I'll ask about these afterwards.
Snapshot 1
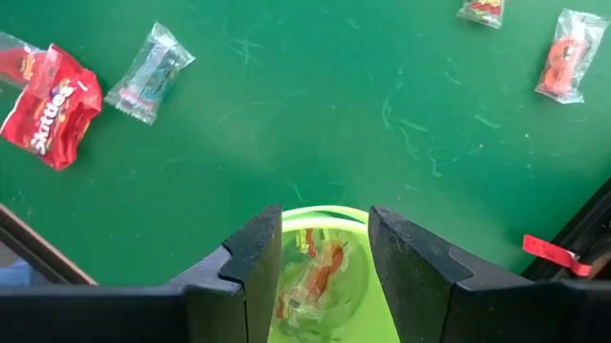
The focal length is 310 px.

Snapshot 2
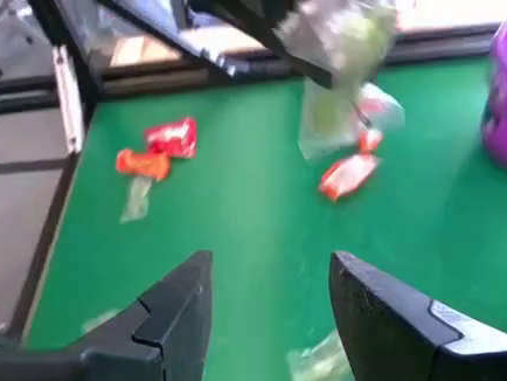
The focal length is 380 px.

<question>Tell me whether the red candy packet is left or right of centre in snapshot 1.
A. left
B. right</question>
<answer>A</answer>
